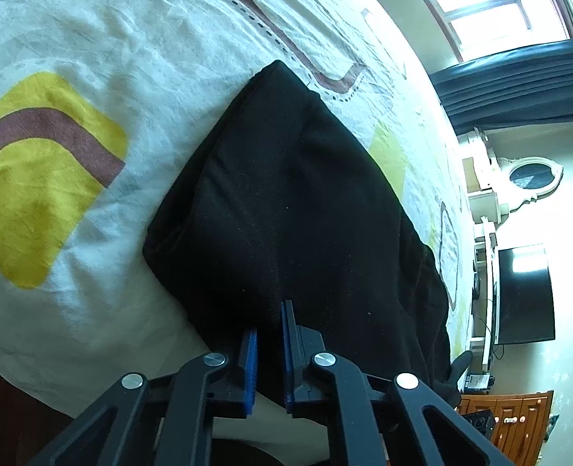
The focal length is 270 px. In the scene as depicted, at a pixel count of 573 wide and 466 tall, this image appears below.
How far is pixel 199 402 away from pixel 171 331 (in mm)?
53

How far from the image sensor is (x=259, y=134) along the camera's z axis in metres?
0.128

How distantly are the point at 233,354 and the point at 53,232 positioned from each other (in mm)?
81

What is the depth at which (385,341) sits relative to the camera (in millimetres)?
196

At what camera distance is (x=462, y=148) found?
94.71 inches

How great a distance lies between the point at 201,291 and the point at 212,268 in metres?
0.013

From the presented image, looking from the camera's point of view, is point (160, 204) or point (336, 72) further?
point (336, 72)

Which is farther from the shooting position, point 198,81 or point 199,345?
point 198,81

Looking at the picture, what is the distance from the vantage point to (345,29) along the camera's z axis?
0.348 metres

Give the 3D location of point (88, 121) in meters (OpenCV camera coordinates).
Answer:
(-0.085, -0.050, 0.084)

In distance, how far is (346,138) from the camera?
0.579 feet

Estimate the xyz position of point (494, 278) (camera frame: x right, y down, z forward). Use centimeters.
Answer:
(166.4, 34.2, 161.8)

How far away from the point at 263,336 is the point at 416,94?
32.45 inches

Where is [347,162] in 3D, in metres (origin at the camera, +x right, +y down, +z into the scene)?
(0.042, -0.048, 0.174)

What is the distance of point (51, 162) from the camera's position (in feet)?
0.235

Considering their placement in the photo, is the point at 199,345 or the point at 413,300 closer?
the point at 199,345

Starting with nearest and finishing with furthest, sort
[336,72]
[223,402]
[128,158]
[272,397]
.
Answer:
[223,402] → [128,158] → [272,397] → [336,72]

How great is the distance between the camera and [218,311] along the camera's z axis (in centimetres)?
9.9

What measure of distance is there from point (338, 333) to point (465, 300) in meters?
0.787

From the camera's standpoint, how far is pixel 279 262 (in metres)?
0.136

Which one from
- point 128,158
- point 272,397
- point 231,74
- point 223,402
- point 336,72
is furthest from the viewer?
point 336,72

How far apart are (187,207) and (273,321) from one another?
0.060 meters

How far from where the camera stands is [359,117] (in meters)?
0.275
